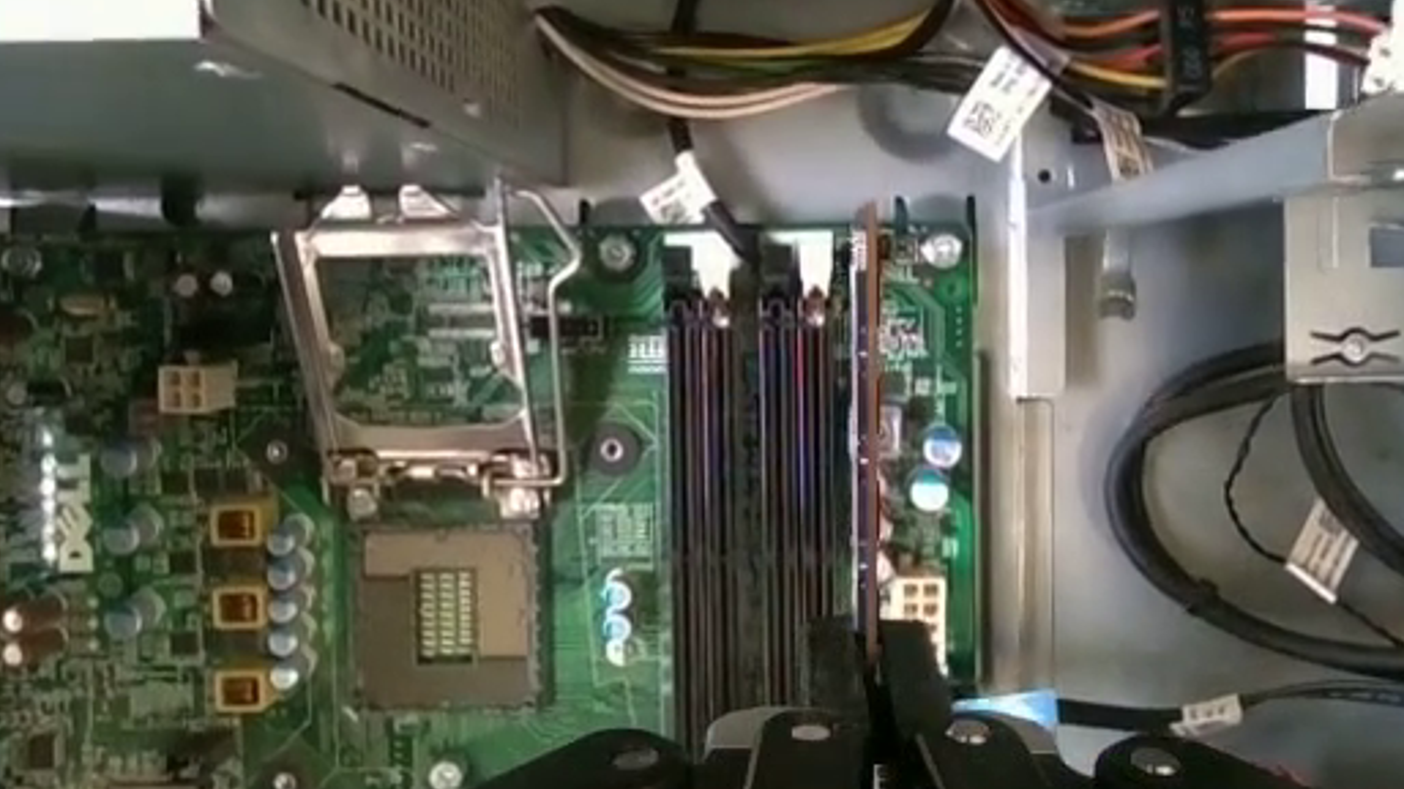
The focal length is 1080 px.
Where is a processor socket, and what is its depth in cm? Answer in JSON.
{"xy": [441, 607], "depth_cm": 23.8}
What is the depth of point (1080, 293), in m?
0.252
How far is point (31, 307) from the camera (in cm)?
23.7
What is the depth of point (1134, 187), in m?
0.160
